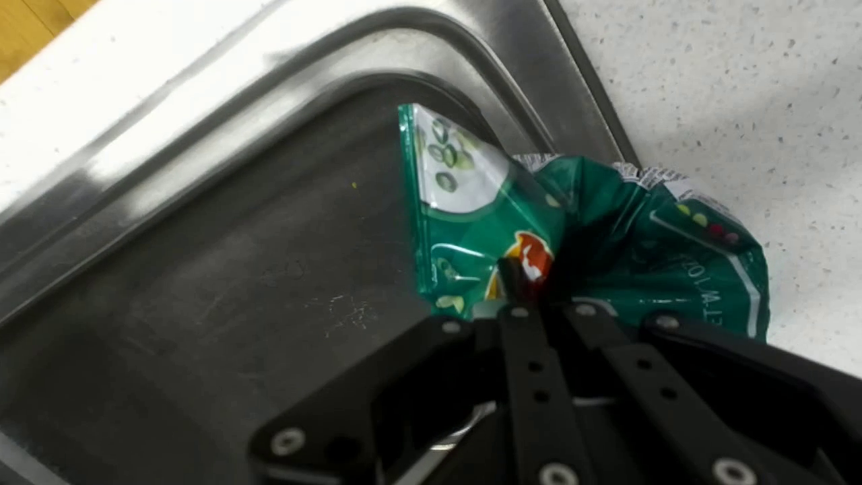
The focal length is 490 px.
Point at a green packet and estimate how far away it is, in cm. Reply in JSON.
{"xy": [648, 248], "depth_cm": 15.2}
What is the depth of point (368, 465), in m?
0.08
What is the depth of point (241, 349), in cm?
43.7
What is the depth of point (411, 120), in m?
0.16
